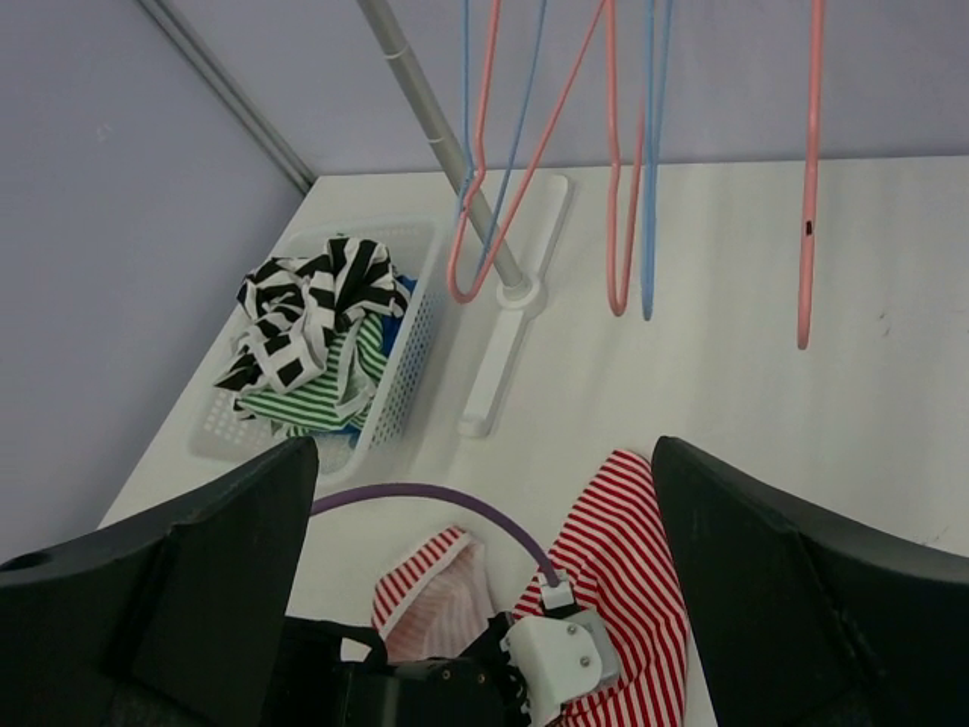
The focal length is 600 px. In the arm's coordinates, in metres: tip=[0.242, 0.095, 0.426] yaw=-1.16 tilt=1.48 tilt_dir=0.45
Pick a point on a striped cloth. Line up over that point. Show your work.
Striped cloth: pixel (610, 546)
Spot straight below the gripper: (685, 669)
Error right in the image ≈ -0.043 m
Error up in the image ≈ 0.097 m
Image right, in the arm's axes = (cos(yaw), sin(yaw)) = (cos(-1.16), sin(-1.16)) = (0.399, -0.917)
Image up, in the arm's axes = (-sin(yaw), cos(yaw)) = (0.917, 0.399)
Move = error right × image right + error up × image up = -0.043 × (0.399, -0.917) + 0.097 × (0.917, 0.399) = (0.072, 0.078) m
Target = tip + move = (0.242, 0.095) + (0.072, 0.078) = (0.314, 0.173) m
Length of the move = √(0.072² + 0.078²) = 0.106 m
Lined up before the move (within 0.02 m)? 0.106 ≥ 0.02, so no
